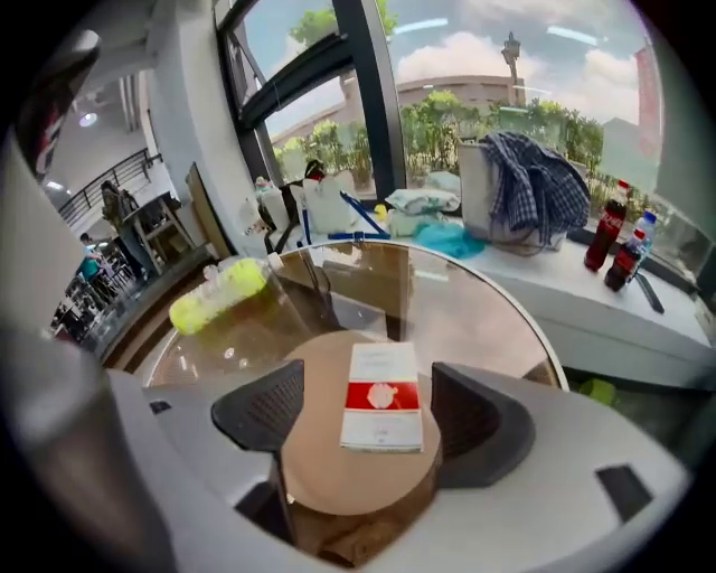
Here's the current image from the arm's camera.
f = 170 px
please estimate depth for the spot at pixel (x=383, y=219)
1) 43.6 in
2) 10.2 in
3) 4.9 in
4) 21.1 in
4)

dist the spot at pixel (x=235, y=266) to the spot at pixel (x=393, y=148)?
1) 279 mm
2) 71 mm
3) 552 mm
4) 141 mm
3)

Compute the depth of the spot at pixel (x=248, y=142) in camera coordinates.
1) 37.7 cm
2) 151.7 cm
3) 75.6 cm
3)

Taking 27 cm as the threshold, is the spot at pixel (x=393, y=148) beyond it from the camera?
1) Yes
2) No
1)

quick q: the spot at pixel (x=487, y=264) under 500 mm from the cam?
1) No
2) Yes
2)

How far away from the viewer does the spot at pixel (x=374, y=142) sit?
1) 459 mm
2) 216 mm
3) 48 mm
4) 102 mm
1)

